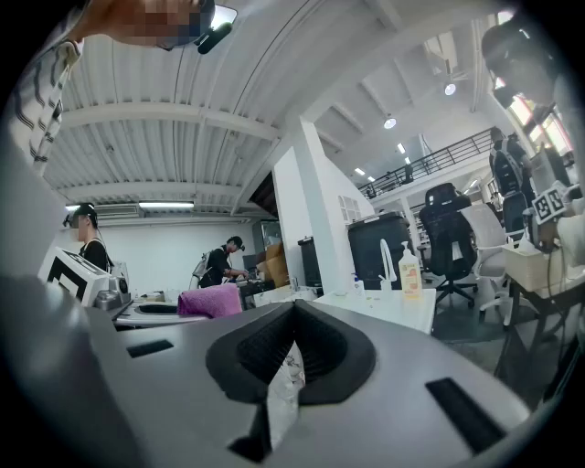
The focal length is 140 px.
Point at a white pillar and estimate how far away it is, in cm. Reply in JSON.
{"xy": [330, 231], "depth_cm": 111.1}
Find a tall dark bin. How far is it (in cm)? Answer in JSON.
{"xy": [366, 233], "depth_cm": 116.0}
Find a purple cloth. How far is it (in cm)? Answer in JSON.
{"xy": [216, 301], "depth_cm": 13.5}
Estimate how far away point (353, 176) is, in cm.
599.1
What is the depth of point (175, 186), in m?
2.214
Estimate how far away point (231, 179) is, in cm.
280.3
